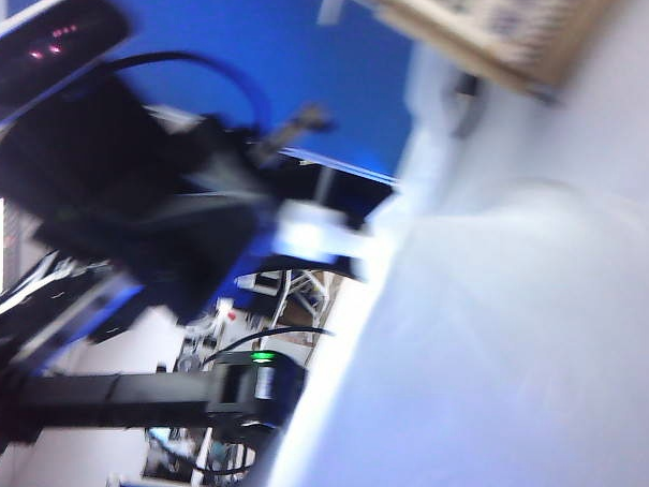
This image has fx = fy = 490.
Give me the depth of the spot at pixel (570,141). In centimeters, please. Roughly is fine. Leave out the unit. 29
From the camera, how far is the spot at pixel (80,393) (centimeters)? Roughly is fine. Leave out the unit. 46
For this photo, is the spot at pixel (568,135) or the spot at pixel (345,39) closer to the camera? spot at pixel (568,135)
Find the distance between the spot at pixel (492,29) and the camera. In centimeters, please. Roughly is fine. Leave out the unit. 30
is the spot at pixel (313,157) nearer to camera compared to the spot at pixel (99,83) no
